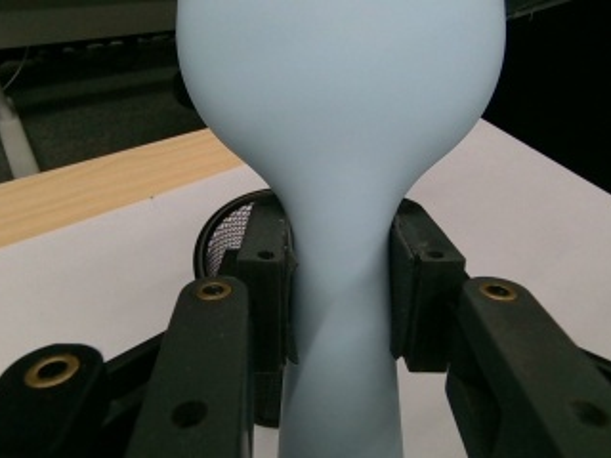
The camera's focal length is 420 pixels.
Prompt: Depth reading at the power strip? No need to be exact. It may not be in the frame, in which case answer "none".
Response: none

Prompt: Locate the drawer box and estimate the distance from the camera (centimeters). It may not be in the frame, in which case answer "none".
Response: none

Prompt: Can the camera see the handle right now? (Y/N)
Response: Y

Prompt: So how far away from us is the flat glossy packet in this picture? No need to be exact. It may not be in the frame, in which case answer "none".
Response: none

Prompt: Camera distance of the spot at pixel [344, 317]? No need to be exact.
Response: 9 centimetres

